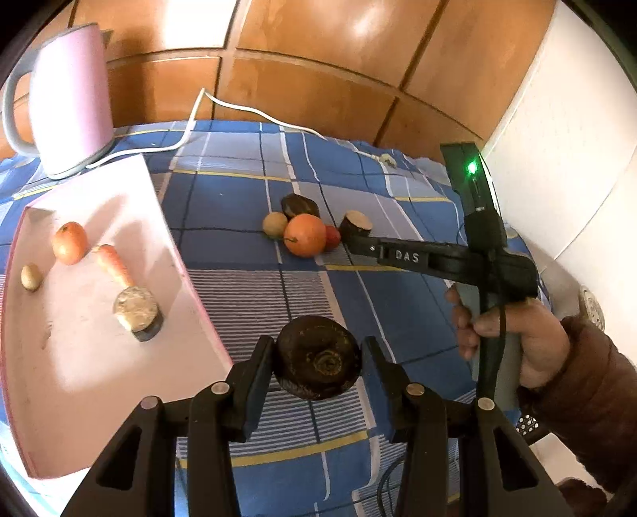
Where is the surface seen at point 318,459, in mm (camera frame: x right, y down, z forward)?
(2, 120, 128)

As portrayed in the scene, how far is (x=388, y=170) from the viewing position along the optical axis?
38.8 cm

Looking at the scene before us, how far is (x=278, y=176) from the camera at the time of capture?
31.2 centimetres

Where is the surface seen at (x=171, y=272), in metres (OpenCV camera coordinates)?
(-0.116, -0.004, 0.172)

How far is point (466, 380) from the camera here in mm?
192

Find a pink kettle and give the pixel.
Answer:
(69,99)

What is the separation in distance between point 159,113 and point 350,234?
1.499ft

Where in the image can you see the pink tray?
(191, 278)

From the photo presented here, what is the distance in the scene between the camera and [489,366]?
13.8 cm

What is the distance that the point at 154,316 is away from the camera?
5.08 inches

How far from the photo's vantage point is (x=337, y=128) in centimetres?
47.6

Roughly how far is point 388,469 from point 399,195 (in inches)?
15.31

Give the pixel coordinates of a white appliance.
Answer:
(557, 151)

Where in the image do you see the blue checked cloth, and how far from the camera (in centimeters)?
(247, 302), 18.5 centimeters

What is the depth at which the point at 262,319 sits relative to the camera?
180mm

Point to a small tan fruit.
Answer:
(30, 277)

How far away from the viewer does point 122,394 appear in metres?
0.108

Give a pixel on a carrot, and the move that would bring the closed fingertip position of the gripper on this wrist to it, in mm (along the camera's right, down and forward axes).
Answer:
(116,264), offset (-156, -45, 14)

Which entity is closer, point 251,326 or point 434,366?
point 251,326

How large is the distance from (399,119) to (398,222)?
343 millimetres

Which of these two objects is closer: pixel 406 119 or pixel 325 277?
pixel 325 277

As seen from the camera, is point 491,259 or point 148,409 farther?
point 491,259

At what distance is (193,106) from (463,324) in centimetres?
54.8
